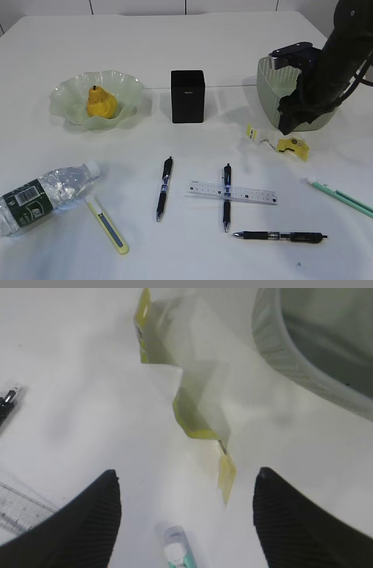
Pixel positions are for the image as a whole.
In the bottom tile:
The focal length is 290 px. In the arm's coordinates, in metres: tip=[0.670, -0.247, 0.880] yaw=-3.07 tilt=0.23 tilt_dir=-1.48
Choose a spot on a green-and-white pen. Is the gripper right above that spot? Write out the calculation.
Green-and-white pen: at (174, 547)
Going straight down, the gripper lands at: (183, 430)
Error right in the picture ≈ -0.006 m
Error up in the picture ≈ -0.079 m
Picture right, in the arm's axes = (cos(yaw), sin(yaw)) = (cos(-3.07), sin(-3.07)) = (-0.997, -0.072)
Picture up, in the arm's axes = (-sin(yaw), cos(yaw)) = (0.072, -0.997)
Move = error right · picture right + error up · picture up = -0.006 · (-0.997, -0.072) + (-0.079) · (0.072, -0.997) = (0.000, 0.079) m
New position = tip + move = (0.670, -0.247) + (0.000, 0.079) = (0.670, -0.168) m
Length of the move = √(0.000² + 0.079²) = 0.079 m
Lined up (within 0.02 m)? 0.079 ≥ 0.02, so no
